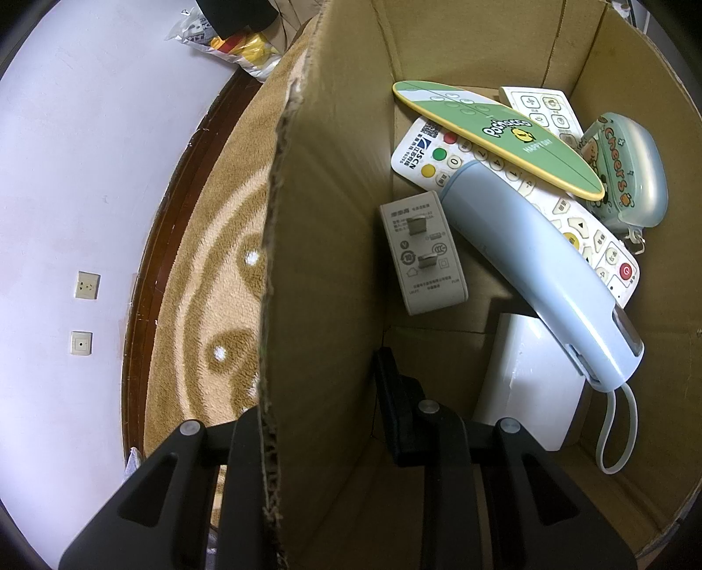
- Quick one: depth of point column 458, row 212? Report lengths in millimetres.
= 91
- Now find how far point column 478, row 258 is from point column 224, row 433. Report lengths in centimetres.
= 13.0
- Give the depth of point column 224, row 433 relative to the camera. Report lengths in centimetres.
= 6.8
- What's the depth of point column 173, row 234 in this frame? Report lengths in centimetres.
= 81.1
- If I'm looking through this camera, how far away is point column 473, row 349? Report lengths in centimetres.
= 11.9
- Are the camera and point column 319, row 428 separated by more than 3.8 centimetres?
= yes
